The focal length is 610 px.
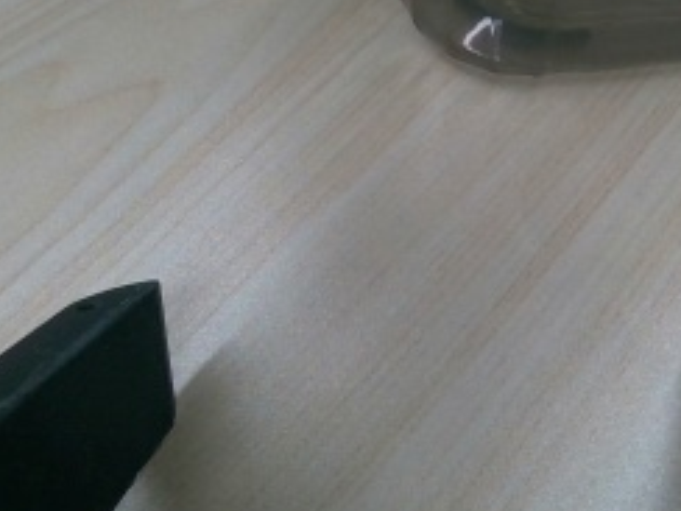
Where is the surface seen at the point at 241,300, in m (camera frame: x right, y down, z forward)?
(-0.017, 0.008, 0.109)

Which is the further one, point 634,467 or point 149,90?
point 149,90

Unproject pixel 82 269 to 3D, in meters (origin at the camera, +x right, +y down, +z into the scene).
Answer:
(-0.046, 0.003, 0.115)

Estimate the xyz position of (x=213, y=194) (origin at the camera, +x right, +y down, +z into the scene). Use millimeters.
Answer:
(-24, -12, 120)

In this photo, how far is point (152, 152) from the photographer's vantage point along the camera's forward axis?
0.126 m

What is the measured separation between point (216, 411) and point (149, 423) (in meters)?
0.018

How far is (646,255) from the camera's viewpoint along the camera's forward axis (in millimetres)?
105

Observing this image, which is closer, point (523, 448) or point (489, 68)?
point (523, 448)

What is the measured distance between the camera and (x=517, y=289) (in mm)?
104

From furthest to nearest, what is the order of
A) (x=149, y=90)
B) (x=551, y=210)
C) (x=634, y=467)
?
(x=149, y=90), (x=551, y=210), (x=634, y=467)

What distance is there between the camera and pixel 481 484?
9.1cm

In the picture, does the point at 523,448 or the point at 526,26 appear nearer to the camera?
the point at 523,448

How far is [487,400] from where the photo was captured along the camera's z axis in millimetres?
96

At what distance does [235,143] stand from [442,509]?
0.258 feet

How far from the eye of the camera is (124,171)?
124mm

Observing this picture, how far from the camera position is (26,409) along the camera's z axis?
0.062 meters

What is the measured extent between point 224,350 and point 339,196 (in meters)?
0.035

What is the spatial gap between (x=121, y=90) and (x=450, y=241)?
0.077 metres

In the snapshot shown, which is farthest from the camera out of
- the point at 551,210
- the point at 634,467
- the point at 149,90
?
the point at 149,90

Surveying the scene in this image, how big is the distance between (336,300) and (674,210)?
6.6 centimetres

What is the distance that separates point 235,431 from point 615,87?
0.331ft

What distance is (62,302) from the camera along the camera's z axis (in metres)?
0.112

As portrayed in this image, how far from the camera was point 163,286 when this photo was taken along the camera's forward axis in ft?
0.366
